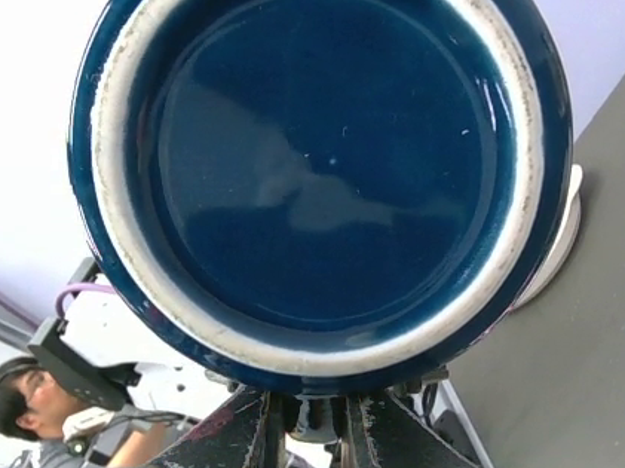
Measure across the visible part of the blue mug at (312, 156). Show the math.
True size ≈ 8.3 cm
Opposite edges: (69, 156), (569, 156)
Size in the image = 569 - 69 = 500 px
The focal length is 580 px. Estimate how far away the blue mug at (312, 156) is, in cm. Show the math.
Depth = focal length * true size / size in the image = 580 * 8.3 / 500 = 9.6 cm
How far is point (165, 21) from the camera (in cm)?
9.0
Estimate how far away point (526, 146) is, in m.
0.097
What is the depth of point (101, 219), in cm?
9.7
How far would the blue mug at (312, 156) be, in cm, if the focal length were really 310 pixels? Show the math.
Depth = focal length * true size / size in the image = 310 * 8.3 / 500 = 5.1 cm
